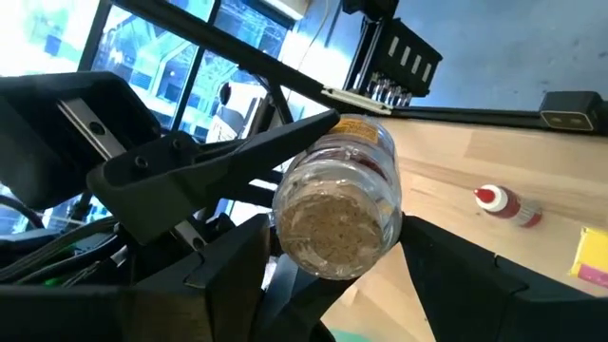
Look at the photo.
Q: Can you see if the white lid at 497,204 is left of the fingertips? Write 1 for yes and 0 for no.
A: 0
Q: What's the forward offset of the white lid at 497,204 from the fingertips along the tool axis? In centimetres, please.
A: 19.8
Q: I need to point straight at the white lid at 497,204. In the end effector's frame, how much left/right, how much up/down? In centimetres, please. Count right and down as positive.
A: (19.1, 8.6)
